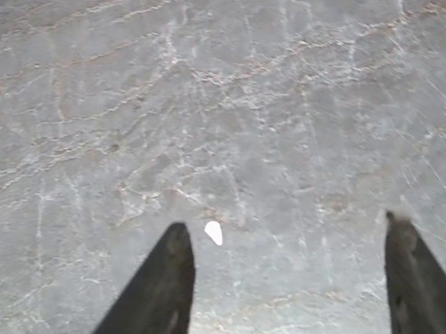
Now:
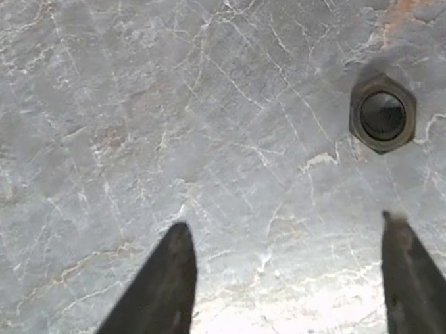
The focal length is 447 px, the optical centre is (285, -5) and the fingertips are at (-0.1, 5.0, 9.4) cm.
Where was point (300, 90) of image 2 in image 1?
out of view
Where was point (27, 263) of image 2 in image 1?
[245, 283]
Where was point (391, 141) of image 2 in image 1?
out of view
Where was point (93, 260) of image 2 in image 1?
[301, 297]
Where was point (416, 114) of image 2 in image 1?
out of view
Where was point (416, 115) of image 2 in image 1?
out of view
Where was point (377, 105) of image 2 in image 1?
out of view
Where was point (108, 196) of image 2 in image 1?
[324, 249]
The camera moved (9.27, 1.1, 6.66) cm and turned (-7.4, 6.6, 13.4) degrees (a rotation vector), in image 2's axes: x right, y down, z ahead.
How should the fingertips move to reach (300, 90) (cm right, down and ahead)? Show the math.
Same point in image 1: out of view, so can't triangulate
Estimated depth ≈ 17.8 cm
Right of the camera ≈ 0.6 cm
Down from the camera ≈ 3.6 cm
From the fingertips = (right, down, depth) - fingertips = (0.6, 3.6, 17.8) - (-0.1, 5.0, 9.4) = (0.7, -1.4, 8.4) cm
If I closed now, would that point be between the fingertips? no
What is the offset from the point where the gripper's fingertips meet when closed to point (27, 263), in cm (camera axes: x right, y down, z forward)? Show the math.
Same point in image 1: (245, 283)
Lens distortion: small
Corrected for the turn = (245, 283) rotated by (7.4, -6.6, -13.4) degrees = (255, 217)
Disparity in x = 255 - 27 = 228 px
Pixels from centre = 255 - 285 = -30 px
Depth = (focal length × move right - pixels from centre × move ahead) / disparity = (447 × 9.27 - (-30) × 6.66) / 228 = (4143.69 - (-199.8)) / 228 = 4343.49 / 228 = 19.1 cm
Right of the camera ≈ -11.2 cm
Down from the camera ≈ 10.8 cm
From the fingertips = (right, down, depth) - fingertips = (-11.2, 10.8, 19.1) - (-0.1, 5.0, 9.4) = (-11.1, 5.8, 9.7) cm
If I closed now, would that point be between the fingertips? no
